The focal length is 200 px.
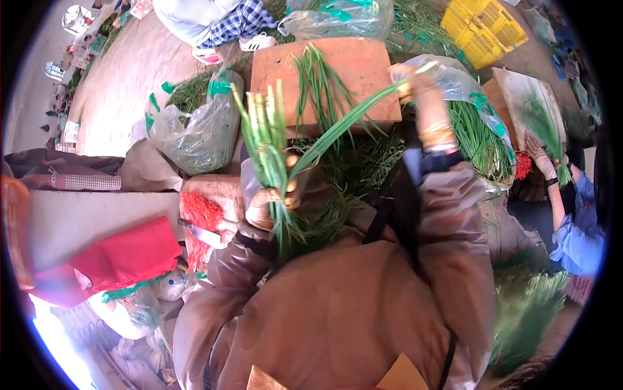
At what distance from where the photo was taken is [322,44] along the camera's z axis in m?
0.613

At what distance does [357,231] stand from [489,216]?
0.962 metres

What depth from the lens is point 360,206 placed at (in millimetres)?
473

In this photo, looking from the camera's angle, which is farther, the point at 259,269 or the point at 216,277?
the point at 259,269

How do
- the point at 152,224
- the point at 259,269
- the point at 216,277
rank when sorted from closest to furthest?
1. the point at 216,277
2. the point at 259,269
3. the point at 152,224

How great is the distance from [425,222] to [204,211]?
2.594ft

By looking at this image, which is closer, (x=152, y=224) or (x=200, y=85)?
(x=152, y=224)

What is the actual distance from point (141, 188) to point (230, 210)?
59.2 cm

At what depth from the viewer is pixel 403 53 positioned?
2.856 ft

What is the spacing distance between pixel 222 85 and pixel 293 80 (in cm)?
35.7

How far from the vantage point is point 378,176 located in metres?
0.771

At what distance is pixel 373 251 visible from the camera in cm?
28.4

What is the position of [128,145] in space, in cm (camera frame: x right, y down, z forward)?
(-149.9, -32.1, 114.8)

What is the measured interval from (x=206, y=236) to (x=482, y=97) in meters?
1.339

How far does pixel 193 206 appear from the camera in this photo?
0.765m

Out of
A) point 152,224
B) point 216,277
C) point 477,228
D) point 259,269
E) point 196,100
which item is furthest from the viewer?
point 196,100

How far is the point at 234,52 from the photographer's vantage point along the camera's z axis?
3.305ft

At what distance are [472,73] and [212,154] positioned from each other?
1.634 m

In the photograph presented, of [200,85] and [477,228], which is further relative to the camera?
[200,85]

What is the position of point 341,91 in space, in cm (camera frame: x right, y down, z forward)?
(11.4, -29.6, 59.0)

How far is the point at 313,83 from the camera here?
0.603 meters

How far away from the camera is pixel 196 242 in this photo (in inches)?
32.09

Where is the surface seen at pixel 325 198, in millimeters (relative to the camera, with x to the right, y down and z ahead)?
(48, 37, 498)
